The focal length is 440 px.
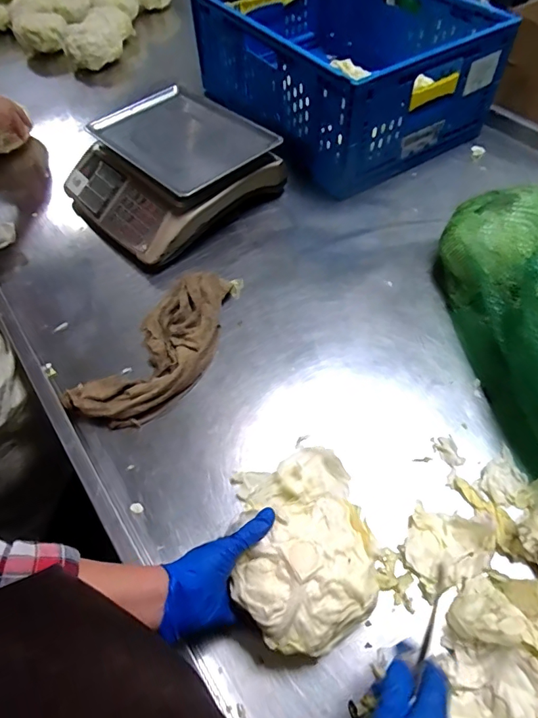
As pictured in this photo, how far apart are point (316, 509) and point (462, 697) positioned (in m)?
0.21

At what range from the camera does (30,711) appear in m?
0.20

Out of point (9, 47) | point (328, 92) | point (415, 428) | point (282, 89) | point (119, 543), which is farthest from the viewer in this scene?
point (9, 47)

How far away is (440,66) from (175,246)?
587mm

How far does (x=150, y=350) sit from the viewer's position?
26.57 inches

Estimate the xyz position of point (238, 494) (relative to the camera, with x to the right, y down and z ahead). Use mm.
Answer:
(-40, 173, 559)

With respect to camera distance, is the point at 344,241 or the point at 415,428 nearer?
the point at 415,428

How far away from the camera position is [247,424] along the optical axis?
615mm

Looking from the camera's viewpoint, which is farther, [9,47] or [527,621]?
[9,47]

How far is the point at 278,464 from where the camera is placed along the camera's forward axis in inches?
22.56

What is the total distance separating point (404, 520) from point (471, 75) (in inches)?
32.62

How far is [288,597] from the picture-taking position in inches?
16.51

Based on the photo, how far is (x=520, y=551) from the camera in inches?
19.77

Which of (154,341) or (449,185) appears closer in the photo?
(154,341)

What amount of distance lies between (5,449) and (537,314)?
0.81 m

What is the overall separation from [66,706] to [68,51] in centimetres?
146.1

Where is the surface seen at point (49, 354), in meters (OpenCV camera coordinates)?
(-0.352, -0.007, 0.699)

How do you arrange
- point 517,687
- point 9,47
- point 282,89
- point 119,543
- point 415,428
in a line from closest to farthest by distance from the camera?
point 517,687 → point 119,543 → point 415,428 → point 282,89 → point 9,47

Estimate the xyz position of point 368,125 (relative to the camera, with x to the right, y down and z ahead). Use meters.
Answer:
(0.175, -0.412, 0.788)

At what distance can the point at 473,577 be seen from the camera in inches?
19.11

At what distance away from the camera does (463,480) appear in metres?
0.56

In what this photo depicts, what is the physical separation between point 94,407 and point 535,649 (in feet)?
1.85

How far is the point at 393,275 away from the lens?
0.77 meters
